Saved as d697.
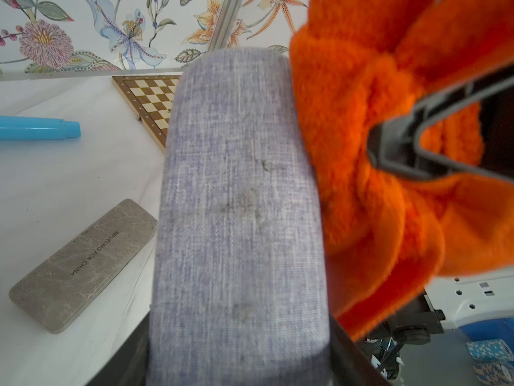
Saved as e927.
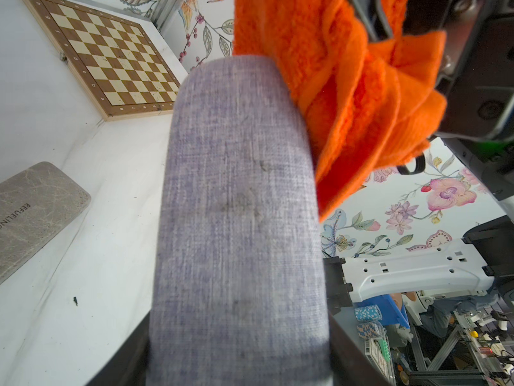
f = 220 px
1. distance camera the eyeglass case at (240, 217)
About 7.0 centimeters
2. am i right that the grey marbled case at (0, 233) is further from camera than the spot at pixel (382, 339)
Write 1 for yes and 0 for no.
0
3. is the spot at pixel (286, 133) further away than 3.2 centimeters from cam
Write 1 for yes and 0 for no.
1
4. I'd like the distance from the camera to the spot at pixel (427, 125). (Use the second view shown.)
About 8.2 centimeters
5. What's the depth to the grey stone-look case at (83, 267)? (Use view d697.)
About 24.2 centimeters
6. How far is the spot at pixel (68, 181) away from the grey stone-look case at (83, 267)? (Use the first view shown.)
About 14.8 centimeters
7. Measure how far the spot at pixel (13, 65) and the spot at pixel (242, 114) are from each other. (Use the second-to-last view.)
About 58.1 centimeters
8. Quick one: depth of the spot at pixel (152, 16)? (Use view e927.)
About 62.7 centimeters
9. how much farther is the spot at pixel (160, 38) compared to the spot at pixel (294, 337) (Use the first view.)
About 50.7 centimeters
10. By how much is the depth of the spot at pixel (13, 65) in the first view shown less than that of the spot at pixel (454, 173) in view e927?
22.4 centimeters
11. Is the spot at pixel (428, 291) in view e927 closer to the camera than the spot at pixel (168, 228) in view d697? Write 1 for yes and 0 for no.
0
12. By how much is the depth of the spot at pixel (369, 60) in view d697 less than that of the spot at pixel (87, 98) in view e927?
26.8 centimeters
